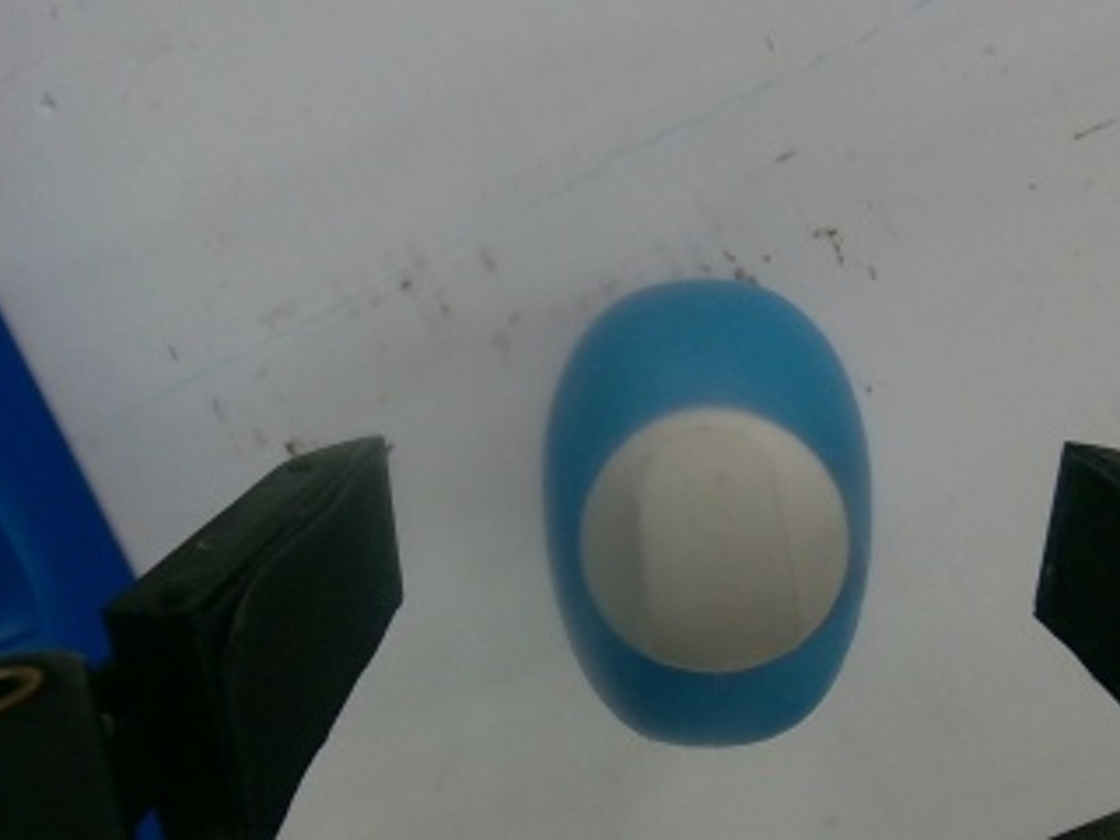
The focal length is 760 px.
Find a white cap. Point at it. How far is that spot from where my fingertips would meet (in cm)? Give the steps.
Where the fingertips would meet: at (706, 471), depth ≈ 11.4 cm
White cap: at (712, 526), depth ≈ 8.6 cm
Ahead = object depth − fingertip depth = 8.6 − 11.4 = -2.8 cm
Right of the fingertips ≈ -0.2 cm
Down from the fingertips ≈ 0.4 cm
Straight-line distance = √(ahead² + right² + down²) = √((-2.8)² + (-0.2)² + 0.4²) = 2.8 cm
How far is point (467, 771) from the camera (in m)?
0.296
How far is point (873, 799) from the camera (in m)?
0.290
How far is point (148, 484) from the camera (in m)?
0.291
